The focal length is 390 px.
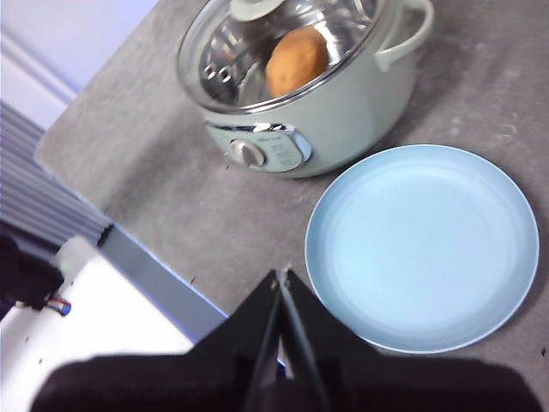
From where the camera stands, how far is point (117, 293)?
1.664 feet

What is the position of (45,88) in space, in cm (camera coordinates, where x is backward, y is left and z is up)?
(-132.0, 80.3, 39.5)

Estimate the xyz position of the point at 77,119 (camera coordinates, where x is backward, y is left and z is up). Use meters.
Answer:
(-0.753, 0.394, 0.165)

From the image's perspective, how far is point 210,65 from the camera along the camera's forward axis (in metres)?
0.450

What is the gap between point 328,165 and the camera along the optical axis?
41.2 cm

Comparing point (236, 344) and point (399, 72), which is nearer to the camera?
point (236, 344)

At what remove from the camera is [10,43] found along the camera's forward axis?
46.82 inches

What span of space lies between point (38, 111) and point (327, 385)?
156.3 cm

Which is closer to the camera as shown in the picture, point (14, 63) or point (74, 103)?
point (74, 103)

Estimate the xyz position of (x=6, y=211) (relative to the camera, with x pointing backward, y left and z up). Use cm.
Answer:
(-138.9, 98.4, -2.4)

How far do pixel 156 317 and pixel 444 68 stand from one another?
0.450 metres

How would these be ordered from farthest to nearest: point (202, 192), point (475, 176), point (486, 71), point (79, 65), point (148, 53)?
point (79, 65)
point (148, 53)
point (202, 192)
point (486, 71)
point (475, 176)

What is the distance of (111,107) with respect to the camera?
2.364ft

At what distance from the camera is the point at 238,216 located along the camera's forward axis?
1.569ft

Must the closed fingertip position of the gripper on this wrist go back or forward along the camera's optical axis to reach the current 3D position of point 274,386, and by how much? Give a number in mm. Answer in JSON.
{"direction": "back", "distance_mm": 77}

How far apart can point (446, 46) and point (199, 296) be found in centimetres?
41.8

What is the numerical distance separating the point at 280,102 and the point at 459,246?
20.6 centimetres

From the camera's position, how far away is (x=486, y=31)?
45.1 cm

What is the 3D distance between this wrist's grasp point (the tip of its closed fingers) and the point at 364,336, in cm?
23.1

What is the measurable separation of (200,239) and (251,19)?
0.852 ft

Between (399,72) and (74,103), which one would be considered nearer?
(399,72)

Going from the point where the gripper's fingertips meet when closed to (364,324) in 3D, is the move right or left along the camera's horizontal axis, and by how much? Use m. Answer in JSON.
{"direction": "right", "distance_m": 0.074}

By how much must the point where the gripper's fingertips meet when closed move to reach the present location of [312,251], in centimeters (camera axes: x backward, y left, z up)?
(-26.0, -3.2, -2.1)

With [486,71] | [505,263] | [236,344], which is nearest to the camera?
[236,344]

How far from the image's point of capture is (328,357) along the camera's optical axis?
0.074 metres

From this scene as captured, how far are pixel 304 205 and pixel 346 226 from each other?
62 millimetres

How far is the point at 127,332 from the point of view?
471mm
